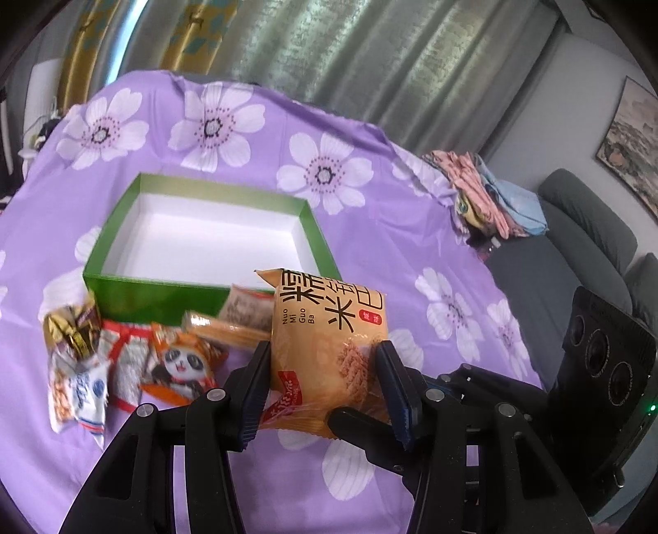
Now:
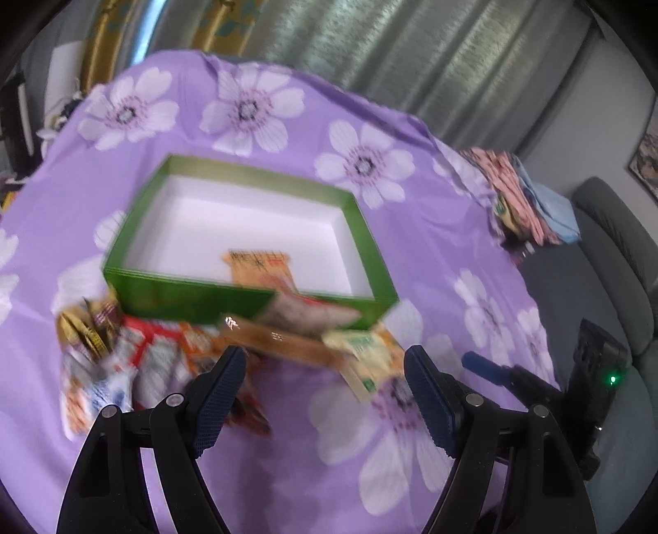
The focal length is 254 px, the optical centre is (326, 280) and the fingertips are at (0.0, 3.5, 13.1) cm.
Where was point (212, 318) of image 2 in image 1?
[178, 316]
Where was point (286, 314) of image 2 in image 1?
[239, 309]
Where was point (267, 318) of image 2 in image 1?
[225, 313]
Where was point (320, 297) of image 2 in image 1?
[271, 292]
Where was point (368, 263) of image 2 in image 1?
[321, 263]
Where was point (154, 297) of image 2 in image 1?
[127, 300]
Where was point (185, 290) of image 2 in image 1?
[155, 291]
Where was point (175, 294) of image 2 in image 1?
[146, 295]
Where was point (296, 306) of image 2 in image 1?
[248, 300]
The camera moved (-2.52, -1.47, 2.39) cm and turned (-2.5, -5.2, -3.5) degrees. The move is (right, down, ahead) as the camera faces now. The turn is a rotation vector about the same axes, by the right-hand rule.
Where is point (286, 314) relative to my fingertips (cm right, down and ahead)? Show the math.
Match in image 1: (239, 309)
Lens distortion: too large to triangulate
Estimated depth ≈ 19.8 cm
Right of the camera = (x - centre x) * depth / focal length = (286 - 326) * 19.8 / 254 = -3.1 cm
Down from the camera = (y - centre y) * depth / focal length = (314 - 280) * 19.8 / 254 = 2.7 cm
Offset = (right, down, depth) - fingertips = (-3.1, 2.7, 19.8) - (0.0, 3.5, 13.1) = (-3.1, -0.8, 6.7) cm
Between the fingers? no
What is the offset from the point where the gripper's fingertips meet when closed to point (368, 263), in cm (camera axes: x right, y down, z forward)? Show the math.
Match in image 1: (321, 263)
Lens distortion: small
Without the rotation = (321, 263) rotated by (2.5, 5.2, 3.5) degrees = (345, 252)
Parallax in x = 345 - 368 = -23 px
Pixels from centre = 345 - 326 = 19 px
Depth = (focal length * move right - pixels from centre * move ahead) / parallax = (254 * (-2.52) - 19 * 2.39) / (-23) = (-640.08 - 45.41) / (-23) = -685.49 / (-23) = 29.8 cm
Right of the camera = (x - centre x) * depth / focal length = (368 - 326) * 29.8 / 254 = 4.9 cm
Down from the camera = (y - centre y) * depth / focal length = (263 - 280) * 29.8 / 254 = -2.0 cm
Offset = (right, down, depth) - fingertips = (4.9, -2.0, 29.8) - (0.0, 3.5, 13.1) = (4.9, -5.5, 16.7) cm
Between the fingers? no
